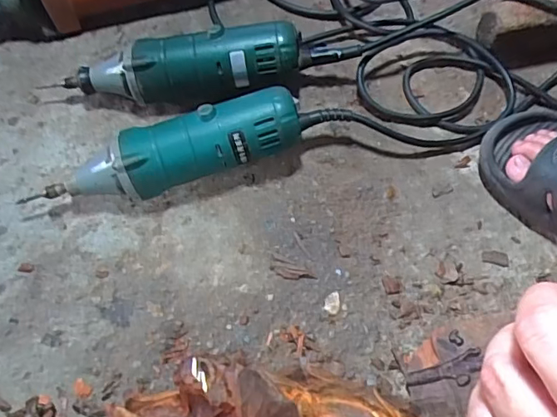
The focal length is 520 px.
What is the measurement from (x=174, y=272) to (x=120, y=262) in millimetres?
45

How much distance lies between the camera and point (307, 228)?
0.424 meters

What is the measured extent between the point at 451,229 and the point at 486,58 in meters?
0.175

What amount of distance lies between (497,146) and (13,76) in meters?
0.450

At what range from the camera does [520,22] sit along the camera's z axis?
45.2 centimetres

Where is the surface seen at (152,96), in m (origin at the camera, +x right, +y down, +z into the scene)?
(-0.111, -0.099, 0.455)

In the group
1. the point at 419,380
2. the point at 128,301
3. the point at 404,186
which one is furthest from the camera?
the point at 404,186

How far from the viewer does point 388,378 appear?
0.377 meters

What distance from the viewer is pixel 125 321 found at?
39.5cm

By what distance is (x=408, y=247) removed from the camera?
422mm

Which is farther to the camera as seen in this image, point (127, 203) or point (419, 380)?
point (127, 203)

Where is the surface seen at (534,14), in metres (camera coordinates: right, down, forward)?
(0.223, -0.169, 0.450)

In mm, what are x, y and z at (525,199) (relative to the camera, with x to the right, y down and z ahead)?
(201, -7, 419)

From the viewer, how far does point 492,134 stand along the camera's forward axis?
1.452 feet

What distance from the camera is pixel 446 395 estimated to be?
0.352 metres

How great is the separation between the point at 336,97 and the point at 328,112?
0.057 m

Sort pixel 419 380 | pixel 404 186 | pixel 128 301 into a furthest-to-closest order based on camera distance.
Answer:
pixel 404 186
pixel 128 301
pixel 419 380

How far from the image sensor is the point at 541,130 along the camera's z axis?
0.445m

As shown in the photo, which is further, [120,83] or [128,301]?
[120,83]

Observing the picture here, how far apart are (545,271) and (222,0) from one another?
1.292ft

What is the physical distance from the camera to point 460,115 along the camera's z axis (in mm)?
477

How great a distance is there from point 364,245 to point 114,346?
21.0 cm

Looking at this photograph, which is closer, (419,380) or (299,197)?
(419,380)
